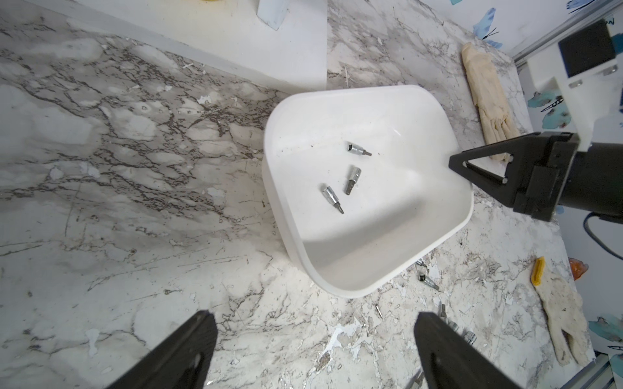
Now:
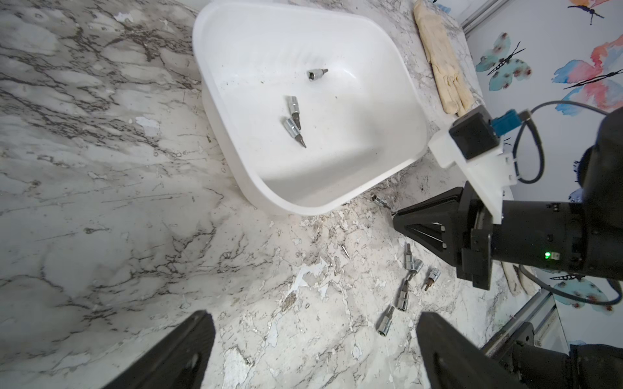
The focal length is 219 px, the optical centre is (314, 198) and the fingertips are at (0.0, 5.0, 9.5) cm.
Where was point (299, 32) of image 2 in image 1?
[350, 105]
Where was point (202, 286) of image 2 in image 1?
[250, 343]
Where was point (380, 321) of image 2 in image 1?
[409, 386]
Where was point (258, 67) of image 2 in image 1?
[310, 133]
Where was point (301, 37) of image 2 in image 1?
[352, 108]
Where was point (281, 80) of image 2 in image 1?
[329, 142]
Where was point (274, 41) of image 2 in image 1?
[327, 114]
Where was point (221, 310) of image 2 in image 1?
[264, 367]
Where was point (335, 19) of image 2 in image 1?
[385, 93]
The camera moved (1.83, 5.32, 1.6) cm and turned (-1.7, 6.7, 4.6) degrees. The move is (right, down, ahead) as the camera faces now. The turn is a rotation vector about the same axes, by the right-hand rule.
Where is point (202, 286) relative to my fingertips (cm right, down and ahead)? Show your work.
In image 1: (250, 343)
Lens distortion: small
Without the rotation = (250, 343) rotated by (1.7, -6.7, -4.6) degrees = (235, 345)
Disparity in y = 345 − 286 = 59 px
Pixels from centre = 345 − 198 = 147 px
Depth = (focal length × move down − pixels from centre × move ahead) / disparity = (219 × 5.32 − 147 × 1.6) / 59 = (1165.08 − 235.2) / 59 = 929.88 / 59 = 15.8 cm
Right of the camera ≈ -8.1 cm
Down from the camera ≈ 6.0 cm
Offset = (right, down, depth) − fingertips = (-8.1, 6.0, 15.8) − (0.0, 5.0, 9.5) = (-8.1, 1.0, 6.3) cm
Between the fingers? no
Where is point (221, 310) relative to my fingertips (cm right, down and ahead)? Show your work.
In image 1: (264, 367)
Lens distortion: small
Without the rotation = (264, 367) rotated by (1.7, -6.7, -4.6) degrees = (252, 366)
Disparity in y = 366 − 310 = 56 px
Pixels from centre = 366 − 198 = 168 px
Depth = (focal length × move down − pixels from centre × move ahead) / disparity = (219 × 5.32 − 168 × 1.6) / 56 = (1165.08 − 268.8) / 56 = 896.28 / 56 = 16.0 cm
Right of the camera ≈ -6.8 cm
Down from the camera ≈ 7.8 cm
Offset = (right, down, depth) − fingertips = (-6.8, 7.8, 16.0) − (0.0, 5.0, 9.5) = (-6.8, 2.8, 6.5) cm
Between the fingers? no
